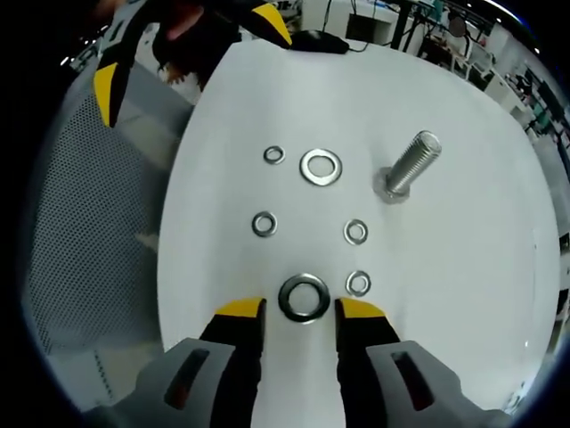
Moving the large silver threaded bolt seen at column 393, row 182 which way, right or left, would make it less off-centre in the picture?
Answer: left
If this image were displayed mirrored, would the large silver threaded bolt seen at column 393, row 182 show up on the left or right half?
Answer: left
